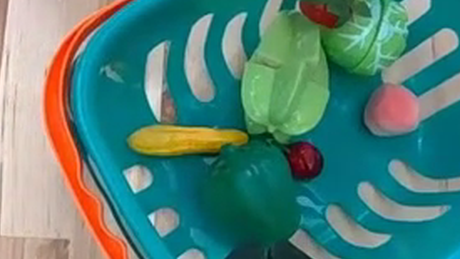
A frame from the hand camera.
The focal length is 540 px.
Determine the physical width of the pink fruit at 393,117.
[A] 2.1 inches
[B] 1.2 inches
B
